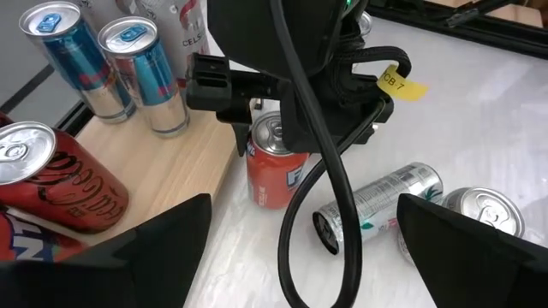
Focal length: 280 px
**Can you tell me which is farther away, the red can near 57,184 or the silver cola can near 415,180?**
The silver cola can

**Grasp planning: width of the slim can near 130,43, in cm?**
4.9 centimeters

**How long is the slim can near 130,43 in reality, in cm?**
13.3 centimeters

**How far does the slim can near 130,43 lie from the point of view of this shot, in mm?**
248 millimeters

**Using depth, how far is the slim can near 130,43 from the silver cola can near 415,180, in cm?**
33.5 centimeters

